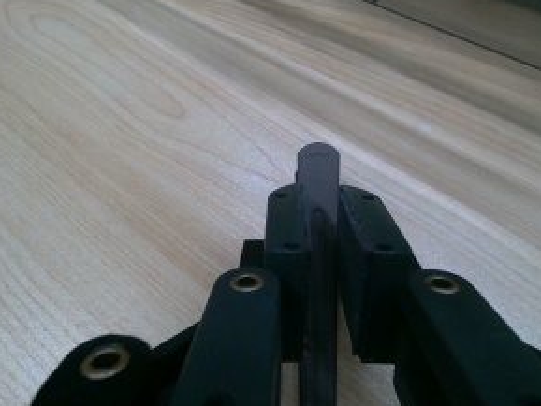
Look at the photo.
Work out how far the thin dark strip @ (319, 182) is from the camera's viewpoint. (Unit: centimetres) Say it as you would aloud.

Ten centimetres.

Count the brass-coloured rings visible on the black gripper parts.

There are three brass-coloured rings visible.

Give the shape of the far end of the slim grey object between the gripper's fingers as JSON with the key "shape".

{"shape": "rounded"}

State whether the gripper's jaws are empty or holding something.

The jaws are holding something between them.

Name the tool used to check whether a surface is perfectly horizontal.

A spirit level

distance from camera to the point at (58, 81), in centimetres? Say it as you would aloud.

Seventeen centimetres.

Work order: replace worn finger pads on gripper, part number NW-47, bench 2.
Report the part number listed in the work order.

The part number is NW-47.

Camera distance of the point at (90, 176), in centimetres? Say it as you would aloud.

Fourteen centimetres.

